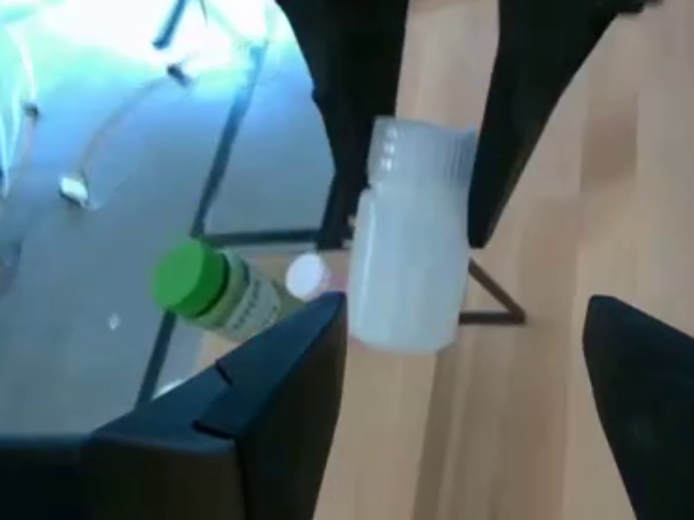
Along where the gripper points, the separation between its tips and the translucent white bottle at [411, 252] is 50 millimetres.
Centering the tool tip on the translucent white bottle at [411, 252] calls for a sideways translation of 11 millimetres to the left.
